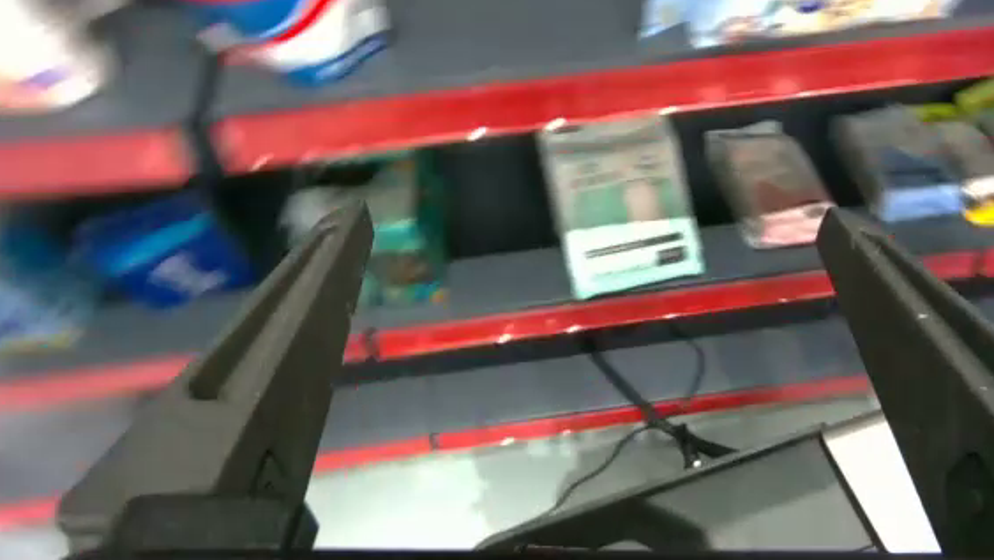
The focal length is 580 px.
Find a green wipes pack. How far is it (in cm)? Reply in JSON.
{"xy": [613, 161], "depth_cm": 77.9}
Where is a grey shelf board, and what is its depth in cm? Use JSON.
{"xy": [539, 22], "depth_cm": 46.8}
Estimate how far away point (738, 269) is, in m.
0.800
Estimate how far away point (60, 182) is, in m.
0.448
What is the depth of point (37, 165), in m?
0.439
